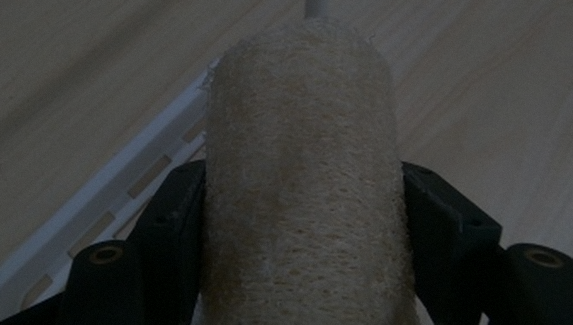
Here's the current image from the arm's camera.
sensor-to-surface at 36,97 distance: 16.5 centimeters
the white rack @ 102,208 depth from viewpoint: 14.0 centimeters
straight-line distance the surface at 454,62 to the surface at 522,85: 3.1 centimeters
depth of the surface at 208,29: 18.0 centimeters
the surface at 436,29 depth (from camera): 18.1 centimeters
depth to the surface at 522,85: 17.0 centimeters
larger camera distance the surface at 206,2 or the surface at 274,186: the surface at 206,2
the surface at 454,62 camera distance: 17.5 centimeters
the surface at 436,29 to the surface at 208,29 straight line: 11.1 centimeters
